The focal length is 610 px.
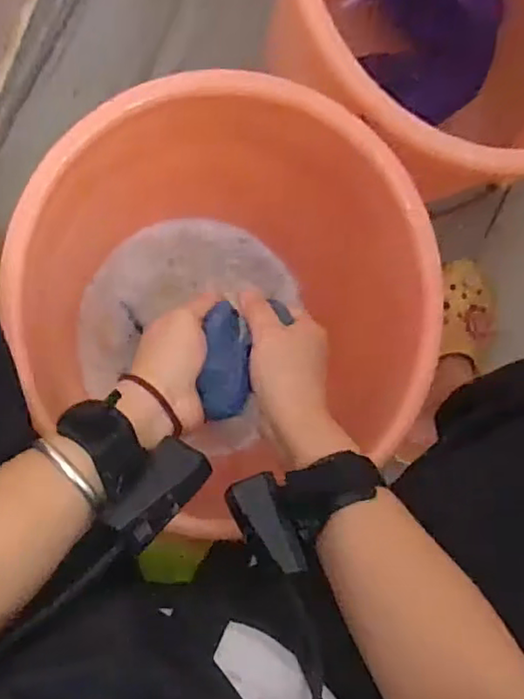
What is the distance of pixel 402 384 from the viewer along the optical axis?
1.614 feet

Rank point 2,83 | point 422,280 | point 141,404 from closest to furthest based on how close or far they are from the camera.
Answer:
point 141,404, point 422,280, point 2,83

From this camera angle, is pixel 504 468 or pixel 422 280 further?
pixel 422 280

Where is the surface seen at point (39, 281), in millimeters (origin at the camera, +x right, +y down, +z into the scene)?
(-173, -49, 465)

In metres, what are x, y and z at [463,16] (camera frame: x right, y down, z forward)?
(0.182, -0.305, 0.694)

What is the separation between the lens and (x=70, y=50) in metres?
0.734

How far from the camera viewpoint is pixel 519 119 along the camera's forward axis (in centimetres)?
74.2

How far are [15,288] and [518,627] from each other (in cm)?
40.0

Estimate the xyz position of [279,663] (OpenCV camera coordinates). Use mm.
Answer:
(10, 187, 338)

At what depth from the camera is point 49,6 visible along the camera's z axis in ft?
2.394

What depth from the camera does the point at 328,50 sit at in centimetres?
48.6

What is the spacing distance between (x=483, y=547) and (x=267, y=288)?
0.379 meters

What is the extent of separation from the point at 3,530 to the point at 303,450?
0.645 ft

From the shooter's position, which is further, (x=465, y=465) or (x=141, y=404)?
(x=465, y=465)

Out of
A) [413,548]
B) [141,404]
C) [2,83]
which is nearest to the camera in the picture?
[413,548]

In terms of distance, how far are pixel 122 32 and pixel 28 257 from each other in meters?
0.425

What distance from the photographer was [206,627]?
0.325m

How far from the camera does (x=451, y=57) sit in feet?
2.347

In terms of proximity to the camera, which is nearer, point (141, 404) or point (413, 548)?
point (413, 548)

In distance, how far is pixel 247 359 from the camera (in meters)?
0.440

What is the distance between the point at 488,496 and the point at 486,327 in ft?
1.222

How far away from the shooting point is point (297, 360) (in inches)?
17.14
